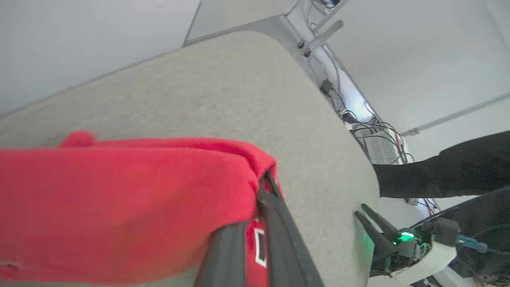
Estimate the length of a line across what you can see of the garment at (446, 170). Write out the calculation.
Actual size ≈ 17.2 cm
Opposite edges: (442, 151), (453, 196)
Apparent size = √((453 − 442)² + (196 − 151)²) = 46 px
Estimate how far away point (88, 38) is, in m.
0.26
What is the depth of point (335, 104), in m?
1.37
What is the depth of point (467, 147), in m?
0.69
